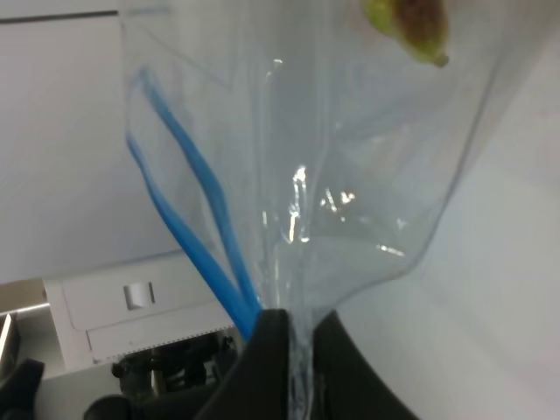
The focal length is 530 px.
Checking: how far is the spot at <396, 377> from my camera right now? Answer: Its depth is about 25.6 cm.
How far is the spot at <455, 326> from the spot at <504, 397>? Answer: It comes to 13.2 cm.
how far away is the spot at <504, 397> from the camera in this shot Answer: Maybe 8.2 cm.
Distance of the spot at <455, 326> from the lens? Answer: Approximately 20.9 cm.
